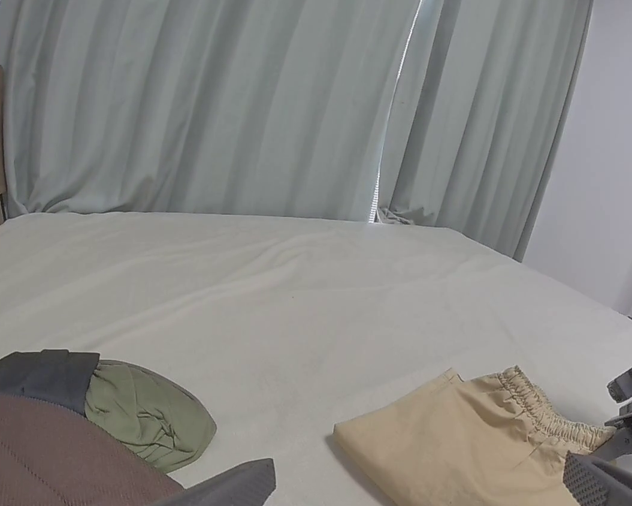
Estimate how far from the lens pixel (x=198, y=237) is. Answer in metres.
about 0.88 m
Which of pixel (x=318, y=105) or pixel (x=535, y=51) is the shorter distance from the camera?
pixel (x=318, y=105)
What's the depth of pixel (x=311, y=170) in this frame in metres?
about 1.30 m
